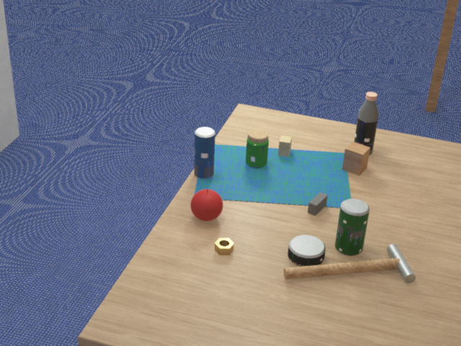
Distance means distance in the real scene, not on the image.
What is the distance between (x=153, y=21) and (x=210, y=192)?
10.650 feet

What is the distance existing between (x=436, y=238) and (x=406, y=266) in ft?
0.599

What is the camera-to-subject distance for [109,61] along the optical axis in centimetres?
432.0

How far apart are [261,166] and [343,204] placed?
0.392 metres

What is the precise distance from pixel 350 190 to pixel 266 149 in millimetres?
251

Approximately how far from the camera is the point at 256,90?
408.3 cm

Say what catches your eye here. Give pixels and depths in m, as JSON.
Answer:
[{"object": "block", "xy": [317, 204], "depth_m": 1.873}, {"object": "can", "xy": [351, 227], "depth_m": 1.709}]

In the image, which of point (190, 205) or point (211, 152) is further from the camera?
point (211, 152)

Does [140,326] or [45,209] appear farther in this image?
[45,209]

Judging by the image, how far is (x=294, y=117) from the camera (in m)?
2.333

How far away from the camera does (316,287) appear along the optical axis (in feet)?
5.437

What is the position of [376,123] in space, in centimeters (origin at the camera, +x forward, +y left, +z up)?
(210.7, -40.9, 13.8)

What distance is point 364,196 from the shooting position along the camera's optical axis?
197.2cm

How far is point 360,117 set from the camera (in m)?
2.101

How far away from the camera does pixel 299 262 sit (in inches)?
67.18

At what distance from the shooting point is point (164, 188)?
10.600 ft

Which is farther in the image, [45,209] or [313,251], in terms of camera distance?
[45,209]

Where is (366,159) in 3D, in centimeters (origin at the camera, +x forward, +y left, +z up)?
(206.5, -37.5, 3.7)
